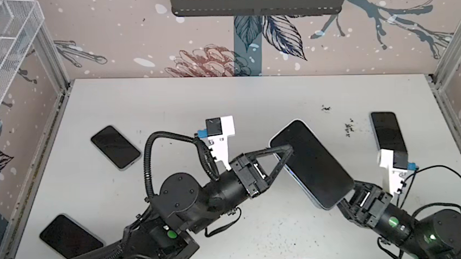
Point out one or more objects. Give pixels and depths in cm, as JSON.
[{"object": "black phone", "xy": [388, 134], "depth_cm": 111.1}, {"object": "black phone", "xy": [67, 232], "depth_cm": 93.0}, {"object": "black phone", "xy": [113, 143], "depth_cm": 109.4}]
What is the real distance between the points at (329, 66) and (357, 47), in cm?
10.2
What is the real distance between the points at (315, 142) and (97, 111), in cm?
75.9
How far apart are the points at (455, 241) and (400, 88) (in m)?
0.75
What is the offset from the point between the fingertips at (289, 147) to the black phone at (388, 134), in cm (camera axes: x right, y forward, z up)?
34.5, 45.6, -0.1
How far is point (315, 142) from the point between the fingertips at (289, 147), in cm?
4.6
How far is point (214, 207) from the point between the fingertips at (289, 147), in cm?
15.6
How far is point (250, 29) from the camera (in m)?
1.17
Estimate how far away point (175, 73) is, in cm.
128.1
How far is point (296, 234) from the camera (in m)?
0.92
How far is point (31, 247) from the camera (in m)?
0.91
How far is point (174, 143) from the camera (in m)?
0.66
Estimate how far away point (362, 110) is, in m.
1.18
